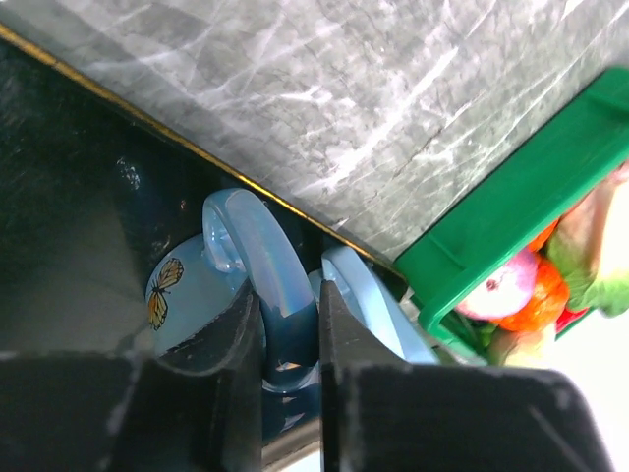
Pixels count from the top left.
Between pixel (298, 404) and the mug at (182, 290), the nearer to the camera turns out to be pixel (298, 404).
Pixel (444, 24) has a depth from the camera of 191 mm.
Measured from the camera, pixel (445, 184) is 277 mm away.
